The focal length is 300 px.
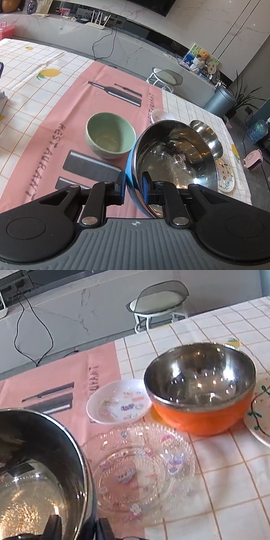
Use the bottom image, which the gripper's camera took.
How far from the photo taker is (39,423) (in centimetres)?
16.4

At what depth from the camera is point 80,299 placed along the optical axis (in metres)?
1.475

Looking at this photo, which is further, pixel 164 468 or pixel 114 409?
pixel 114 409

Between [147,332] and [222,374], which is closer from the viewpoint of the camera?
[222,374]

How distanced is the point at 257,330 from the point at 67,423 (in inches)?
14.74

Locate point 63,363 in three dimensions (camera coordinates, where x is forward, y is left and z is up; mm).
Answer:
(589, 139, 84)

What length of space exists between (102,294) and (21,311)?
425mm

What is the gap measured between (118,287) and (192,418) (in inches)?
51.81

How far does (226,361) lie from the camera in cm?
35.2

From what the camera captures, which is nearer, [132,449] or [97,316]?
[132,449]

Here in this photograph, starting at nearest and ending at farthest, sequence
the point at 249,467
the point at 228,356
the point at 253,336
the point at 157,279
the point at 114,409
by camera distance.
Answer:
the point at 249,467
the point at 228,356
the point at 114,409
the point at 253,336
the point at 157,279

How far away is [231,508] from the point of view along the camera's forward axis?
10.58 inches

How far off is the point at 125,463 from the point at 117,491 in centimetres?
3.9

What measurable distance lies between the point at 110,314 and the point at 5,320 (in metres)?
0.550

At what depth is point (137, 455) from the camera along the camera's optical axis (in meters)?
0.349

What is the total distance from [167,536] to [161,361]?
204 mm

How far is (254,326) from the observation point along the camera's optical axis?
1.745 ft

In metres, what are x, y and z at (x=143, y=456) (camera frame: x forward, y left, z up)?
(0.345, -0.011, -0.059)

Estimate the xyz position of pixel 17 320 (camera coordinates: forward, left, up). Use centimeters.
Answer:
(148.3, 59.5, 46.3)

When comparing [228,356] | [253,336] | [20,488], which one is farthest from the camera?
[253,336]

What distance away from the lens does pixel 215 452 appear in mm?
327

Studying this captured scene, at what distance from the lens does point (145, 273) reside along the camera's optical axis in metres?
1.438

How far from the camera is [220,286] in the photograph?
4.910ft
